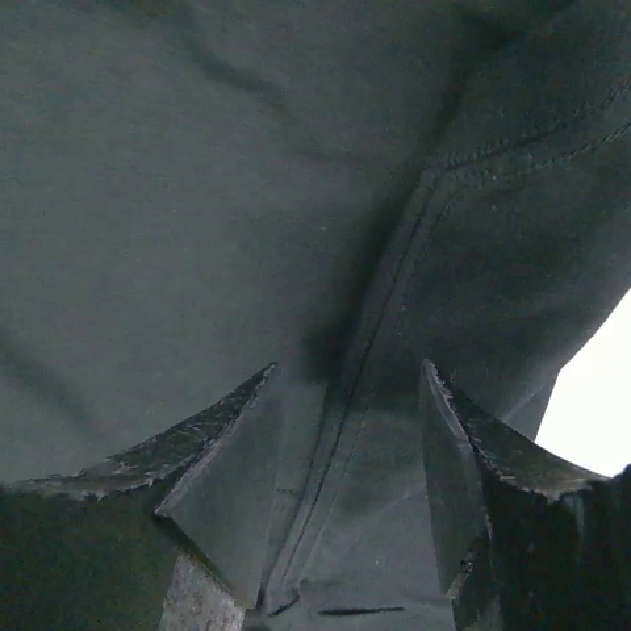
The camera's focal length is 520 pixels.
> Please estimate how far the black cloth near (195, 193) lies ahead of the gripper tips along its pointing axis. (in millimeters)
36
> Say whether the arm needs to shift left or right to align with the black cloth near (195, 193).
left
